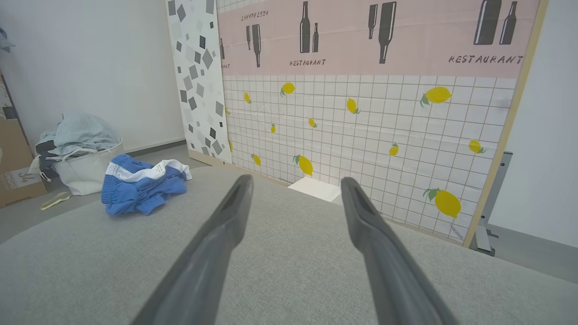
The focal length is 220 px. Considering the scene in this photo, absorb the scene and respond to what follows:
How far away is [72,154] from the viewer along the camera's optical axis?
3.866ft

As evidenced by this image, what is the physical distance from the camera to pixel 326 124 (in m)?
0.960

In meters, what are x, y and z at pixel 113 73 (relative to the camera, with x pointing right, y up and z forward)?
(-1.297, 0.638, 1.621)

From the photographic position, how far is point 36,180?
126.4cm

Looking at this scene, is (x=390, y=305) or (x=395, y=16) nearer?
(x=390, y=305)

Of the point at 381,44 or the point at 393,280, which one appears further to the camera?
the point at 381,44

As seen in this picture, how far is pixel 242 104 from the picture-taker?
123.2 cm

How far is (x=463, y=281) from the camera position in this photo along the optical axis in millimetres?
280

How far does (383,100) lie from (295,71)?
1.289 ft

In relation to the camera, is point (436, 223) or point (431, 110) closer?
point (431, 110)

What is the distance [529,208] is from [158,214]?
1141 mm

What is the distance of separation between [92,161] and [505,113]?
183.2cm

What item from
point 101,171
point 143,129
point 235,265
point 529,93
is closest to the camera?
point 235,265

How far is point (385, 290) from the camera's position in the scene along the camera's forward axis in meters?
0.062

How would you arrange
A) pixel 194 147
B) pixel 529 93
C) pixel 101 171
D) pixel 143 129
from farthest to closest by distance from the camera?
1. pixel 143 129
2. pixel 194 147
3. pixel 101 171
4. pixel 529 93

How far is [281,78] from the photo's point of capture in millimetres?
1030

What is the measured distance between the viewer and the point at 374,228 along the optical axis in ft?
0.255

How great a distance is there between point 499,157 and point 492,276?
1.704ft

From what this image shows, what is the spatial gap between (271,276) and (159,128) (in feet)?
6.808

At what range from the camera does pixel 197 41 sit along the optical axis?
4.260ft

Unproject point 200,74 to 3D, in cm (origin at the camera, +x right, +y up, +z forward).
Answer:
(-54.0, 52.6, 137.6)

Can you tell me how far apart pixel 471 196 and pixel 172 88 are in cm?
217.2

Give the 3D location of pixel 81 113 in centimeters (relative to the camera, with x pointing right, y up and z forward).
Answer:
(-119.6, 26.6, 126.0)
